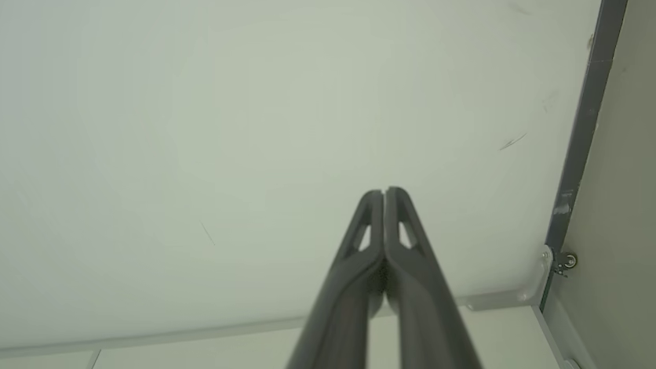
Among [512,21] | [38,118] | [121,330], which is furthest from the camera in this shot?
[121,330]

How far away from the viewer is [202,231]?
84.2 centimetres

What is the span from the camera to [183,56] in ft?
2.058

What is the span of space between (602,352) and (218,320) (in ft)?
2.959

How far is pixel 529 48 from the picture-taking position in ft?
2.030

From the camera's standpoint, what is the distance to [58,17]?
588 mm

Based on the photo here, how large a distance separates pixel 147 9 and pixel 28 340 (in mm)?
968

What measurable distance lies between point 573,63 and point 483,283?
0.584 m

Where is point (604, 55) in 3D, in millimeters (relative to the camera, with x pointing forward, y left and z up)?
(619, -474, 223)

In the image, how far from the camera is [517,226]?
2.819 ft

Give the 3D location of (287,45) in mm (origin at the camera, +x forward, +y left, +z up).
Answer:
(620, 62, 218)

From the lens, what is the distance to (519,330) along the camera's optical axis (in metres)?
0.905

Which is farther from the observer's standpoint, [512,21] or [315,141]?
[315,141]

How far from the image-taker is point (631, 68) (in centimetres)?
58.2

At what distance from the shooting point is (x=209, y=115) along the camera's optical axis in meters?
0.688

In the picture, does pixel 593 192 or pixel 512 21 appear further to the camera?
pixel 593 192

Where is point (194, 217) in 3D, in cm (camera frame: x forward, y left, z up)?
(82.0, 26.9, -6.8)

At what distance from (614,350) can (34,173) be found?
46.16 inches

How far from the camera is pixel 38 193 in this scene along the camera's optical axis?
77.5 cm

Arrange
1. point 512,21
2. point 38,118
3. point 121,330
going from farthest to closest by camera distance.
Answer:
point 121,330 → point 38,118 → point 512,21

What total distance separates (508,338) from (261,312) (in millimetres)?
613

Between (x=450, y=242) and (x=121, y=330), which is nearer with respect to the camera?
(x=450, y=242)

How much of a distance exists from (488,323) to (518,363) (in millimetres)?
116
